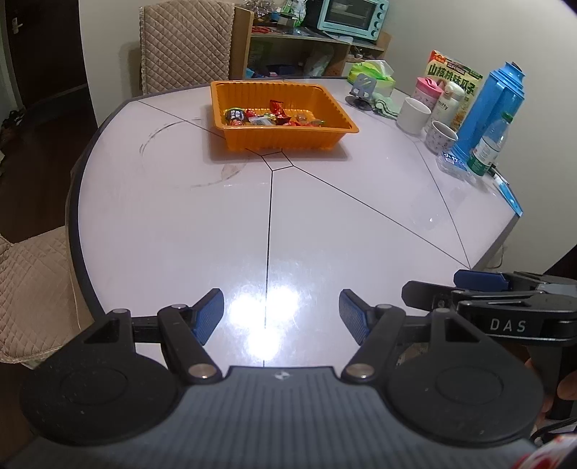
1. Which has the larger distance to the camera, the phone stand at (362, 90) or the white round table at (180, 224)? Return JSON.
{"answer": "phone stand"}
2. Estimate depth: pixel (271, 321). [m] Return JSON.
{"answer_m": 0.31}
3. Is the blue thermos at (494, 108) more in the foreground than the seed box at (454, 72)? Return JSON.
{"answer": true}
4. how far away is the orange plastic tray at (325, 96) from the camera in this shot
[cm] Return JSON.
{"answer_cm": 58}
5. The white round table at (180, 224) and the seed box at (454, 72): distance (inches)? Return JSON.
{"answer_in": 36}
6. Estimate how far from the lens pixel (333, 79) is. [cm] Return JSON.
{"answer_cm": 83}
